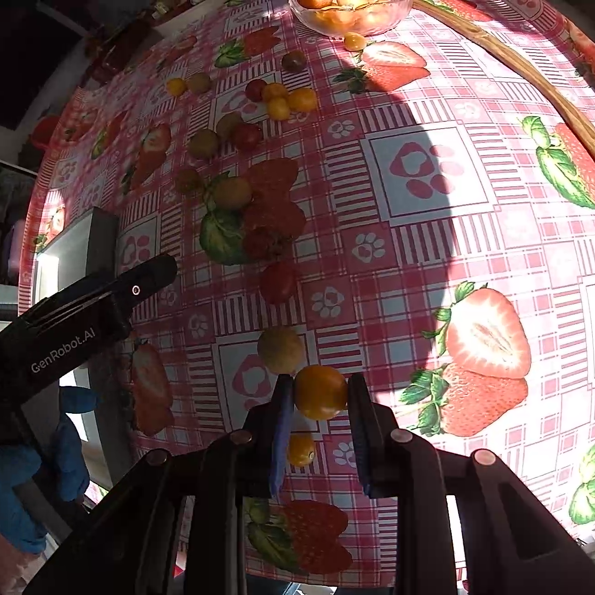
1. In the image, to move the kiwi to the small orange tomato located at [301, 451], is the direction down or up?
down
2. Compared with 0.016 meters, is the red tomato located at [278, 282] wider?
yes
3. Looking at the picture, is the red tomato located at [278, 282] down or up from the small orange tomato located at [301, 451]? Just say which.
up
